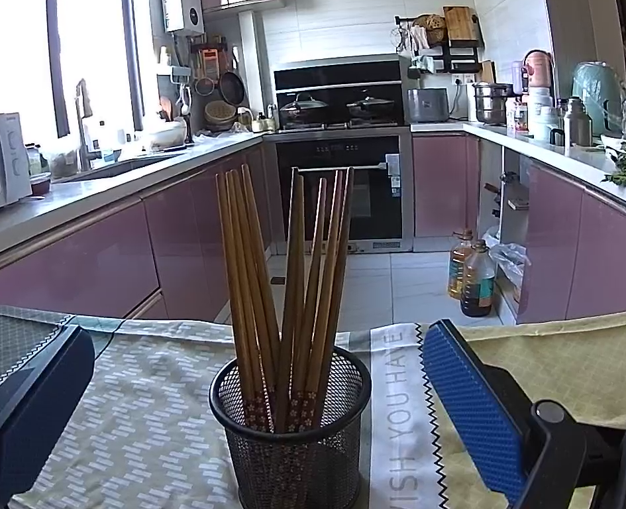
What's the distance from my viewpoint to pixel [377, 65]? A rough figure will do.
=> 257cm
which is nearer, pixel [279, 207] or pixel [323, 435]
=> Pixel [323, 435]
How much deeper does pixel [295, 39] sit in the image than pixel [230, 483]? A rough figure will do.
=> 245cm
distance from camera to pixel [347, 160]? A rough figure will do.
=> 243cm
